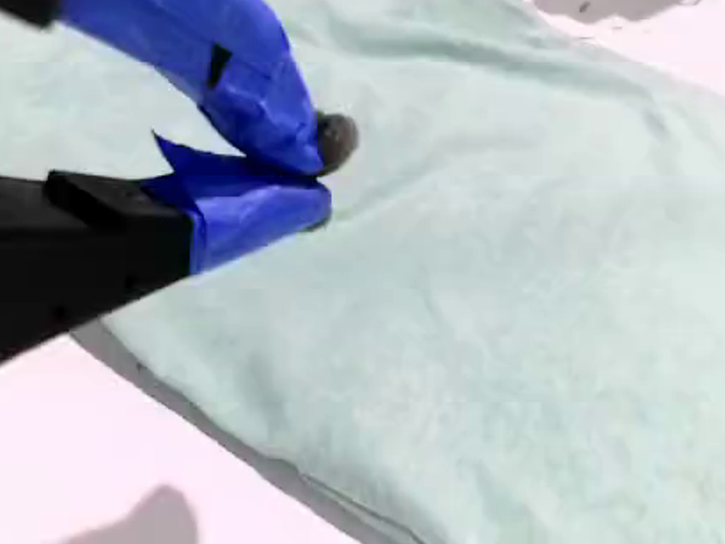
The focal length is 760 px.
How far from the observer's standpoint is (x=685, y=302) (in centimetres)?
21.8

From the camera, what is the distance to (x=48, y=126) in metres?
0.217

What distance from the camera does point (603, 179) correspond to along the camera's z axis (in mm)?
253

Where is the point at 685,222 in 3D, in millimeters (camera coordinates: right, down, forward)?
(106, -18, 247)

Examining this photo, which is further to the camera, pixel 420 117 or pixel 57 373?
pixel 420 117

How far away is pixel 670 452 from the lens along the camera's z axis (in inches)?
6.99

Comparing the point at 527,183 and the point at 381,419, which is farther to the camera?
the point at 527,183

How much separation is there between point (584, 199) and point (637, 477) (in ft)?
0.342

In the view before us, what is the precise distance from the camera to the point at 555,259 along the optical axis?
21.9 cm

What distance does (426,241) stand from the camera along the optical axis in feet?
0.698

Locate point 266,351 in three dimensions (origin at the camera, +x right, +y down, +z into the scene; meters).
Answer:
(-0.022, 0.020, 0.176)

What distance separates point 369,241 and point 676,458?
0.094 metres

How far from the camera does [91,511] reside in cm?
14.7

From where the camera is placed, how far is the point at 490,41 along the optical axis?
0.311m

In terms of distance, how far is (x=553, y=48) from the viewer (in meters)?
0.318

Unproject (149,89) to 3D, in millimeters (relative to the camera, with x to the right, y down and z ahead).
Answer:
(-67, -64, 241)

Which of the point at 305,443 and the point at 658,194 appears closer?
the point at 305,443

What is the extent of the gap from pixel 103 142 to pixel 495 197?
0.116 meters

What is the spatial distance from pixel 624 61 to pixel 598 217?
0.397 ft

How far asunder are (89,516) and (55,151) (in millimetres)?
111

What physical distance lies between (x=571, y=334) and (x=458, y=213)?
0.171ft
